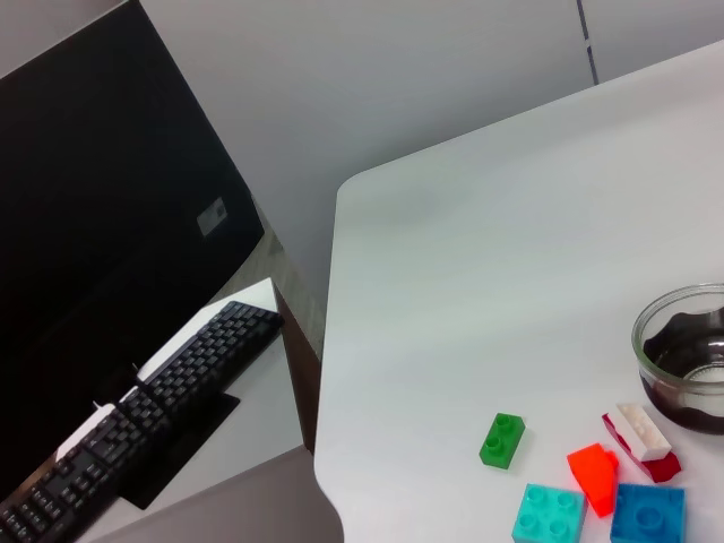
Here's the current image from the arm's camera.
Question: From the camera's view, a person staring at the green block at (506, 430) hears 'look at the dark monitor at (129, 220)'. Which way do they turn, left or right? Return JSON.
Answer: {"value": "left"}

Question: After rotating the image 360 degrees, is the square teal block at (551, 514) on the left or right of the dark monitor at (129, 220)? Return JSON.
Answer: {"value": "right"}

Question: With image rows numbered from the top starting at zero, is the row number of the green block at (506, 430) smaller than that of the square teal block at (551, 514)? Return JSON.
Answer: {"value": "yes"}

